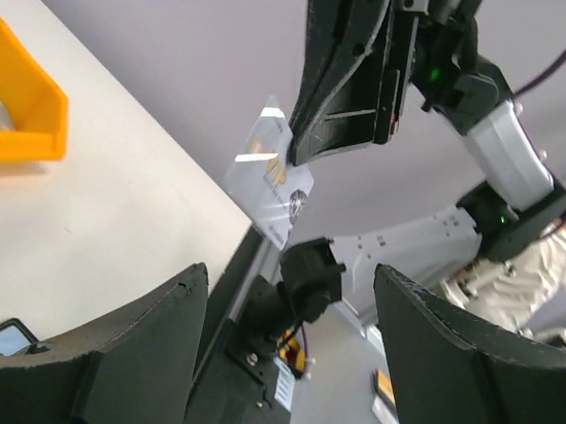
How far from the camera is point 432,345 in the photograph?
8.5 centimetres

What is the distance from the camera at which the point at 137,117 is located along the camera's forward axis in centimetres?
71.2

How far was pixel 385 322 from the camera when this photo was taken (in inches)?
5.15

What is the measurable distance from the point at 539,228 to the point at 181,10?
675 mm

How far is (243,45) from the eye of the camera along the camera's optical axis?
29.30 inches

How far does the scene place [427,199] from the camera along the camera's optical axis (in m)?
0.805

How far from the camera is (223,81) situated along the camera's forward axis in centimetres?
76.9

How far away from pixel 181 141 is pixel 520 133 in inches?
23.77

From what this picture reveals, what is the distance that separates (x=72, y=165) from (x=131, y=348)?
1.565ft

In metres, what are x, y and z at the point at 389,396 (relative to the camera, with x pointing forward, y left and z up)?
(0.725, -0.195, -0.341)

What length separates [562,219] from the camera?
1.629 ft

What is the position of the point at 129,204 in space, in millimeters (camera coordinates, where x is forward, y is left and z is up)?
(532, 200, 10)

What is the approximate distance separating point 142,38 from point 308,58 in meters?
0.611

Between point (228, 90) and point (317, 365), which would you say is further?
point (228, 90)

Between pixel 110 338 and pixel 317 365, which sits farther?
pixel 317 365

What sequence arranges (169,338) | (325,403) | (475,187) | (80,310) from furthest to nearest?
(325,403), (475,187), (80,310), (169,338)

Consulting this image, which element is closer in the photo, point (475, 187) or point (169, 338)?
point (169, 338)

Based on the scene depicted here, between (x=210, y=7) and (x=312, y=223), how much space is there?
448 mm

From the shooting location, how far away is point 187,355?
12.0 cm

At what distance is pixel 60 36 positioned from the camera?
0.682 m

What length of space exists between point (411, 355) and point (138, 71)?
31.59 inches

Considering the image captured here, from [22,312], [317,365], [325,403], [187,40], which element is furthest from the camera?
[187,40]

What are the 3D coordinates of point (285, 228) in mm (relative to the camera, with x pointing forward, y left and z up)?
(247, -1, -11)
